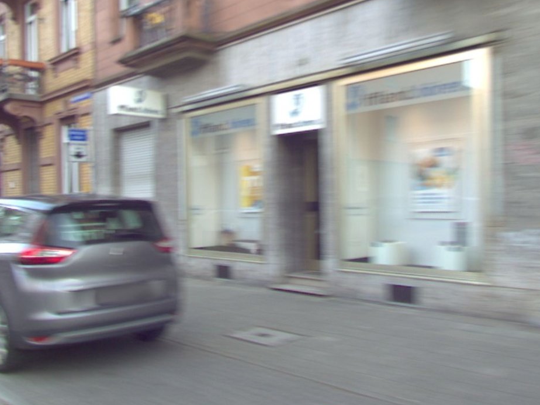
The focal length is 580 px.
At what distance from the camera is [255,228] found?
34.6 feet

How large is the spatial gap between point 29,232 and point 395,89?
541 cm

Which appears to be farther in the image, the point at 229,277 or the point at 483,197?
the point at 229,277

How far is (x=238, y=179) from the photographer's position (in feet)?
35.7

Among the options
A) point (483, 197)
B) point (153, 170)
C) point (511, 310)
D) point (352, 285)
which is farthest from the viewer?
point (153, 170)

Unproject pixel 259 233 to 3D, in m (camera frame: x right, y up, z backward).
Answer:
(-0.19, -0.55, -10.52)

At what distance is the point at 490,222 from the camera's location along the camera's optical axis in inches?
293

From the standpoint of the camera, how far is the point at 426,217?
809 cm

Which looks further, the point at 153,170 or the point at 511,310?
the point at 153,170

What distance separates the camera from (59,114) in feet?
49.1

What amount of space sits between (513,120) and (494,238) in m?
1.57

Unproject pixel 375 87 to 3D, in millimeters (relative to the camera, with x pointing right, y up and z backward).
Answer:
(1513, 1609, -8526)

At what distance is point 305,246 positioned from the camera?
9.57 meters

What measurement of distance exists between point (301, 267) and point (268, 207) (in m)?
1.41

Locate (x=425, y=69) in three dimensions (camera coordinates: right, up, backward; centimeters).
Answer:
(205, 171, -786)

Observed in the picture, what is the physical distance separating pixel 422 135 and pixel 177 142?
15.9 feet

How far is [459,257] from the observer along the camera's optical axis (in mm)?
7207

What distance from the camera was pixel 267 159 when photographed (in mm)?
9282

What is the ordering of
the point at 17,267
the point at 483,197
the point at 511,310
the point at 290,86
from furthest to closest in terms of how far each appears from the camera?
the point at 290,86, the point at 483,197, the point at 511,310, the point at 17,267

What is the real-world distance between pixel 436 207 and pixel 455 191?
12.8 inches

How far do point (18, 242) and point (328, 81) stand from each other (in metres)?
4.88

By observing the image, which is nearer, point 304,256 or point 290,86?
point 290,86

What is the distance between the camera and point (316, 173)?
975cm
